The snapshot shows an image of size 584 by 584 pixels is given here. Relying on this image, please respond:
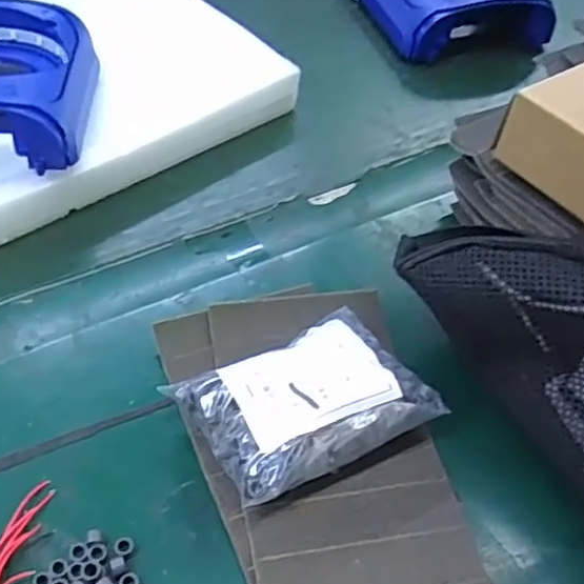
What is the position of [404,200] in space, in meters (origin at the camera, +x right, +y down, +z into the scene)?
(0.091, -0.074, 0.568)

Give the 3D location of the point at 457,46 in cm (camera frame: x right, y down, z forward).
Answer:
(17.6, -26.3, 76.6)

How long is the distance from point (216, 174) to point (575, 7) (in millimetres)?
660

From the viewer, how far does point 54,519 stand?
0.36 metres

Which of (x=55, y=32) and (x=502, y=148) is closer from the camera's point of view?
(x=502, y=148)

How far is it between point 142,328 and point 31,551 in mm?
166

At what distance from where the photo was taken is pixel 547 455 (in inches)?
15.69

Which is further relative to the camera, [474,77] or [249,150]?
[474,77]

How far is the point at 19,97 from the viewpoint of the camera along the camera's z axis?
0.48 meters

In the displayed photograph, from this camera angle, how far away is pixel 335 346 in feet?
1.32

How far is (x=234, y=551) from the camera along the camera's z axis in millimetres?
361

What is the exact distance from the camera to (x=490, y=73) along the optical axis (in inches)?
28.16

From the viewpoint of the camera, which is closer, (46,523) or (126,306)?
(46,523)

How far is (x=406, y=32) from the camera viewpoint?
715mm

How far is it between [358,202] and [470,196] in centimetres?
8.8

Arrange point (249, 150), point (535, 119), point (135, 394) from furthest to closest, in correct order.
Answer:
point (249, 150) > point (535, 119) > point (135, 394)

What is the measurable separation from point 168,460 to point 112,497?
1.56 inches

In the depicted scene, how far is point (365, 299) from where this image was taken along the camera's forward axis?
48.1 cm

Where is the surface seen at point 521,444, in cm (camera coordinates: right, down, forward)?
(13.7, 9.2, 41.1)

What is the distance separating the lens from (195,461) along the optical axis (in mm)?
396

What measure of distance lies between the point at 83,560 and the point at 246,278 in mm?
236

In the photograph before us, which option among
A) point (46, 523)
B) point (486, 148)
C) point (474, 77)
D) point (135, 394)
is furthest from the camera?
point (474, 77)

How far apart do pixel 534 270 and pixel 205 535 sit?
0.23 metres
